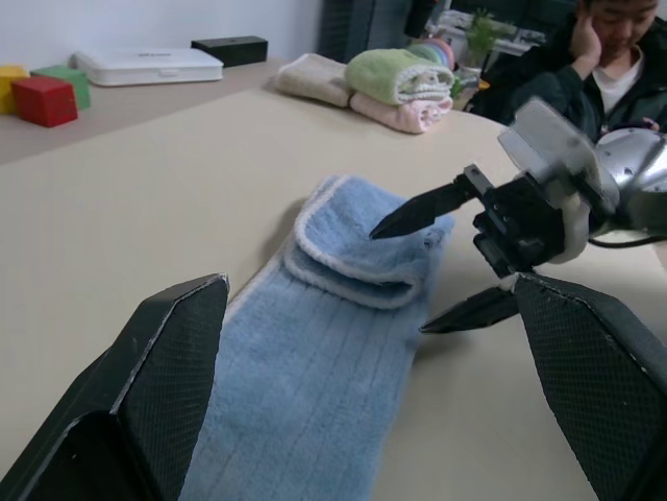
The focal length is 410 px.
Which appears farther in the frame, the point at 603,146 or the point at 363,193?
the point at 363,193

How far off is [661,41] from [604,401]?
1352 mm

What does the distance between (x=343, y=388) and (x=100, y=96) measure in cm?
51.4

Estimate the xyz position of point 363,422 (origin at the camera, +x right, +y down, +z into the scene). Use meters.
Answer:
(0.015, 0.084, 0.201)

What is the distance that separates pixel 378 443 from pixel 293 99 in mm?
570

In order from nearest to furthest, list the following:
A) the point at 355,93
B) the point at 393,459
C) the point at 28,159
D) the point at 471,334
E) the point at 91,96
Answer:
the point at 393,459, the point at 471,334, the point at 28,159, the point at 91,96, the point at 355,93

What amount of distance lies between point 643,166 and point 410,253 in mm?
161

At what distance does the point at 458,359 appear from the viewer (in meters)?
0.256

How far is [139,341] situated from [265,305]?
0.622ft

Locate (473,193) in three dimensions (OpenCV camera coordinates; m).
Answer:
(0.100, -0.041, 0.290)

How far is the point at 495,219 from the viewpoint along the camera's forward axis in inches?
10.06

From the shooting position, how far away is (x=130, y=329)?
6.9 centimetres

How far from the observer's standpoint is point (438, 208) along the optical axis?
0.301 meters

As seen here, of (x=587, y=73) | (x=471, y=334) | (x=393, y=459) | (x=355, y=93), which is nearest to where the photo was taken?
(x=393, y=459)

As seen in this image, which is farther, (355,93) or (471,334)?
(355,93)

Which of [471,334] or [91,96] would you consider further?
[91,96]

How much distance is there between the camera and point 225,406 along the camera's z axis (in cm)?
19.2

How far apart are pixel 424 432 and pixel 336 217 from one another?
0.190 metres

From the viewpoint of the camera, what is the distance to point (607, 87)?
104.6cm

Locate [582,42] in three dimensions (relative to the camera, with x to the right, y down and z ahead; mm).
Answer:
(623, -522, 1006)

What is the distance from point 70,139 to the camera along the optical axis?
0.413 meters

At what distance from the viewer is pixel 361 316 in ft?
0.855

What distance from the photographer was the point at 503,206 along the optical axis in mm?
251
